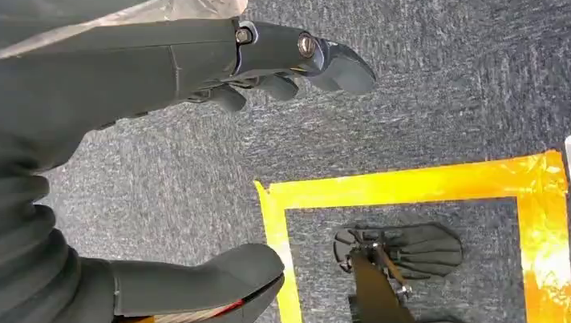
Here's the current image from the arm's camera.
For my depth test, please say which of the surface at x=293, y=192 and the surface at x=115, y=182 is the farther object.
the surface at x=115, y=182
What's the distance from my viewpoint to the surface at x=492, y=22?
about 52.6 centimeters
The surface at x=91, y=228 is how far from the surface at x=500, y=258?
about 125.2 centimeters
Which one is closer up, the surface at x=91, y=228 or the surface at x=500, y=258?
the surface at x=500, y=258
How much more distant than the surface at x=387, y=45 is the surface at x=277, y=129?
about 14.9 centimeters
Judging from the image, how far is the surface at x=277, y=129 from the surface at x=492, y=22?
about 43.4 centimeters
